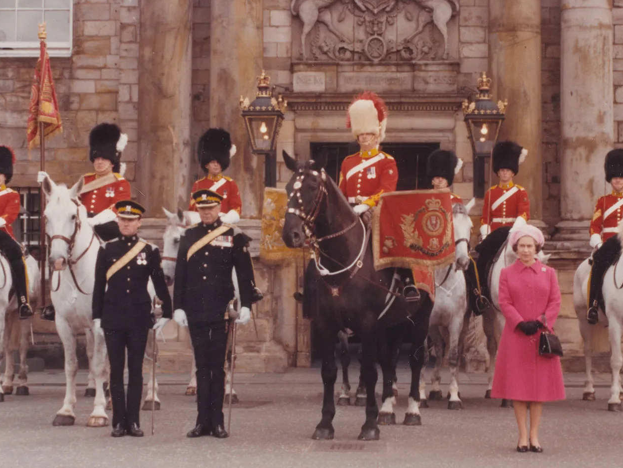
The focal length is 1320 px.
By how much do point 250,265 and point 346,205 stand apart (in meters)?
1.12

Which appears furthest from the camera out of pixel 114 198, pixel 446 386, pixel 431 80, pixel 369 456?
pixel 431 80

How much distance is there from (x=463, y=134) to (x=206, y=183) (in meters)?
5.91

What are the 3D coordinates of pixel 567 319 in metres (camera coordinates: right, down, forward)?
(3.72, 1.24, 19.06)

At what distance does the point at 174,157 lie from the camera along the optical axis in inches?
790

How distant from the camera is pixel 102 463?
985 centimetres

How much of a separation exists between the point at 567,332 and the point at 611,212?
367cm

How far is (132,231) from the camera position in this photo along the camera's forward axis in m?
11.9

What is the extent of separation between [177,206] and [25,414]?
660cm

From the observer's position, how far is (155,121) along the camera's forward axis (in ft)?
66.0

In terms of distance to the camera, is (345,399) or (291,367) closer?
(345,399)

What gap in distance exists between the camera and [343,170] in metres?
12.3

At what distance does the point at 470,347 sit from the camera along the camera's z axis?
1954cm

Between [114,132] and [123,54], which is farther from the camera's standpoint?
[123,54]

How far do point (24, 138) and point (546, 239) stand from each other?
328 inches

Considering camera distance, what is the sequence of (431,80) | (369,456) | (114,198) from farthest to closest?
(431,80), (114,198), (369,456)

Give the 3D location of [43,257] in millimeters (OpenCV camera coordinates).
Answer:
(-3098, 270, 15365)

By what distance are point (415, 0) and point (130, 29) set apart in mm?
4502

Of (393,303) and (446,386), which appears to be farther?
(446,386)

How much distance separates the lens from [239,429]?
478 inches

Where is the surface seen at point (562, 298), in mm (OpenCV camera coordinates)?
(3712, 959, 19390)

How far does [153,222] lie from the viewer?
1993 cm

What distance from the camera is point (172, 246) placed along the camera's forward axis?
1452 centimetres
